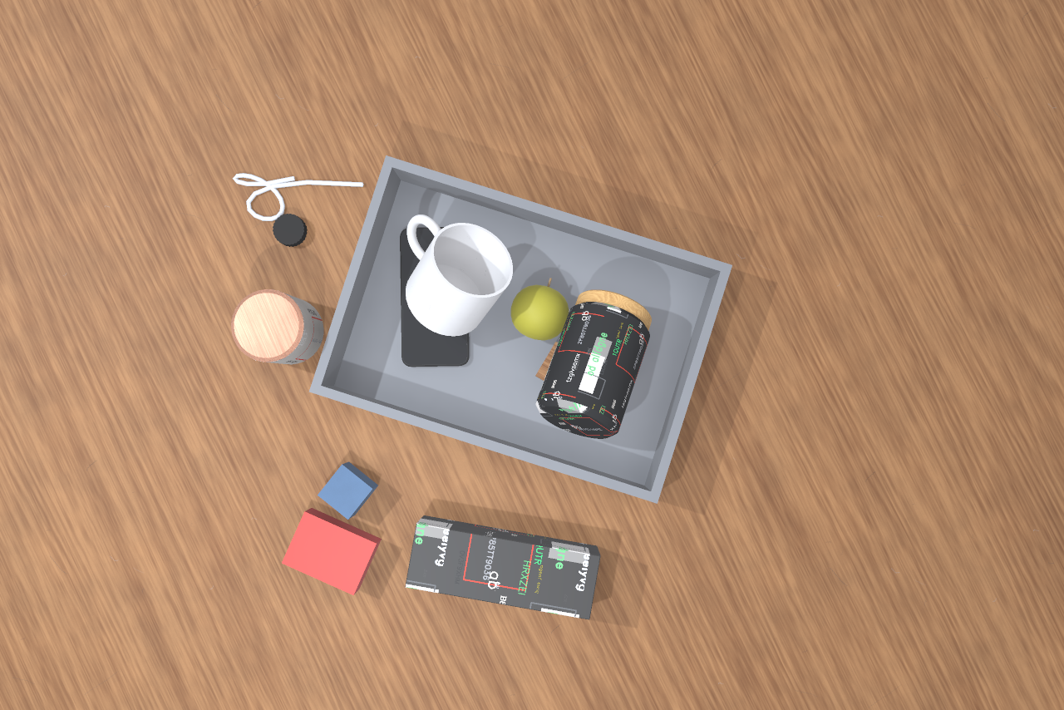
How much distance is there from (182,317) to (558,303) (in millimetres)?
422

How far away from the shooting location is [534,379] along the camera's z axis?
3.941 feet

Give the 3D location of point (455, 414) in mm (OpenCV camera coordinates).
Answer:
(-85, 66, 1201)

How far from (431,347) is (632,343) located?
9.06 inches

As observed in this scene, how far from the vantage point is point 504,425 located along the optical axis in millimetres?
1200

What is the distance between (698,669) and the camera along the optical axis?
1192 mm

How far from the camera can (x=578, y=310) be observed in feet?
3.691

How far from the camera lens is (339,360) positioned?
1.187 meters

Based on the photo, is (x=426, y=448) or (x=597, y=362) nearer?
(x=597, y=362)

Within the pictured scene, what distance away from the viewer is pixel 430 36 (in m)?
1.217

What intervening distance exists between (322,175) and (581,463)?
43.1cm

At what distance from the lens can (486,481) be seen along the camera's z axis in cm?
120.1

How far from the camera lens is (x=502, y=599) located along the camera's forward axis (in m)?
1.123

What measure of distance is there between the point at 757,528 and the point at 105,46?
2.972 ft

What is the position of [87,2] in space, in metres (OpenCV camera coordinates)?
(-0.500, -0.397, 1.222)
